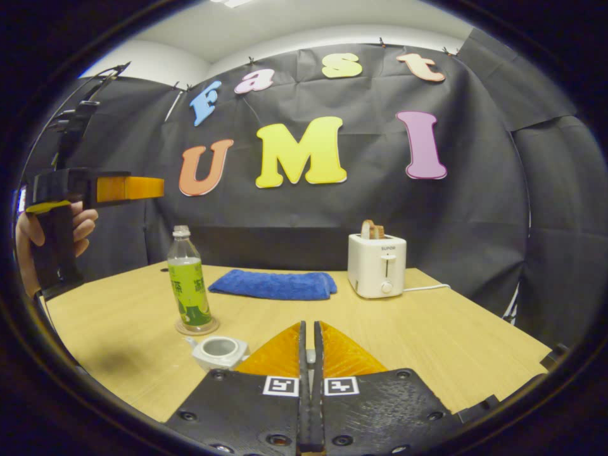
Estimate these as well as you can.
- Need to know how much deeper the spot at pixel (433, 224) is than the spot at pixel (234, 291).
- 5 inches
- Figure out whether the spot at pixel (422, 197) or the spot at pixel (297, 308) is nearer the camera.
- the spot at pixel (297, 308)
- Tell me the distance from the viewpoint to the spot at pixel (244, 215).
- 33 inches
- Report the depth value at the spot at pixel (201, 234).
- 34 inches
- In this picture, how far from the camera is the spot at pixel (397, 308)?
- 17 inches
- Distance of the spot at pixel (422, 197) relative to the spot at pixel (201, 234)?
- 36 inches
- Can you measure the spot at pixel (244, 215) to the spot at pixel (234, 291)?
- 16 inches
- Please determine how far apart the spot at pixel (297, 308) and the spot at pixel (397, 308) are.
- 9 inches
